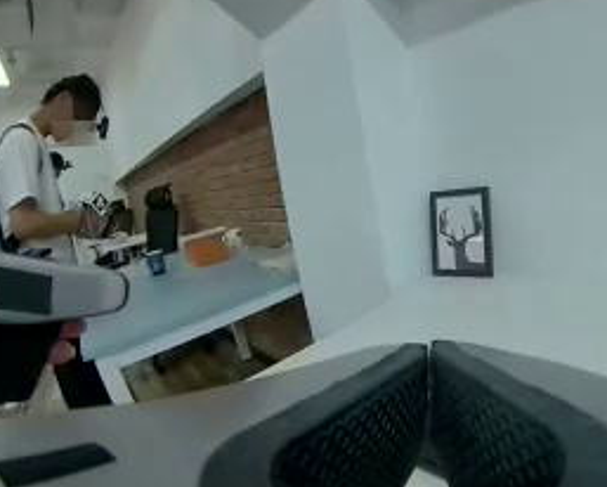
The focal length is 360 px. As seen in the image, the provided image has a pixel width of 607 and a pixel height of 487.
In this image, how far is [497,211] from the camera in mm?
691

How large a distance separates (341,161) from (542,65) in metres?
0.49

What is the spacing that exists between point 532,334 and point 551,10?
59.8cm

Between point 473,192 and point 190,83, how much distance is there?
5.071 ft

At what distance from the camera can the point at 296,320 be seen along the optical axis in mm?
1729

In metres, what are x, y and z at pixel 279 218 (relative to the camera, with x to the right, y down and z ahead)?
(-0.101, -0.103, 1.565)

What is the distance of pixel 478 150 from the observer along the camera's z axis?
688 mm

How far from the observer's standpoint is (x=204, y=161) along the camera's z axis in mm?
2146

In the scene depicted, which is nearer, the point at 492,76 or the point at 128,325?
the point at 492,76

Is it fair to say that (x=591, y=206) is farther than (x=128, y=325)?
No

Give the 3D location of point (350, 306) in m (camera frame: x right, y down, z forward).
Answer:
(0.115, 0.161, 0.925)

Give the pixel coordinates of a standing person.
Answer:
[34, 195]

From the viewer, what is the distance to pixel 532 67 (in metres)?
0.53

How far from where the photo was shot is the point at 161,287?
4.604 feet

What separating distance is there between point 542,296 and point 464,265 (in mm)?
211

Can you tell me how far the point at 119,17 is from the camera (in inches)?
131.01

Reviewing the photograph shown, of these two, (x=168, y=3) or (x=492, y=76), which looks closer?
(x=492, y=76)

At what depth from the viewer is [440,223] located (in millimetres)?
791
